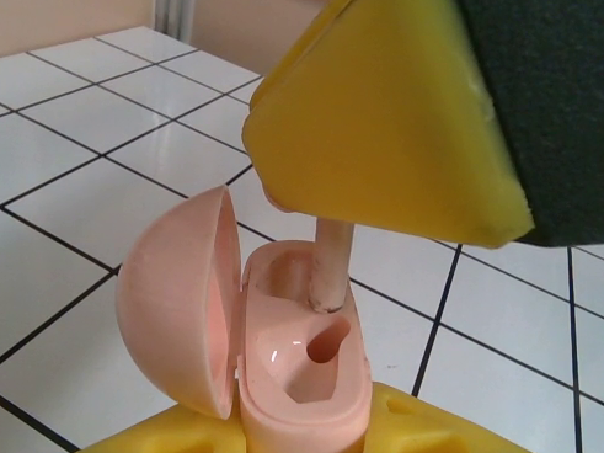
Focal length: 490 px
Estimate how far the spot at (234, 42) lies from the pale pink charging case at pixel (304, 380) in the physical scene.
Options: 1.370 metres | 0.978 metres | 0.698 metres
0.698 metres

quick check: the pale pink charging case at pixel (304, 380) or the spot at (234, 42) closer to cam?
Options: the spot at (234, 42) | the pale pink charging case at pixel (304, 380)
the pale pink charging case at pixel (304, 380)

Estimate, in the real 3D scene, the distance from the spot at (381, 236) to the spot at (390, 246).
0.013 metres

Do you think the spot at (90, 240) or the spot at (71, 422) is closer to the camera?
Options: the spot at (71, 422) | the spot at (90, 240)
the spot at (71, 422)

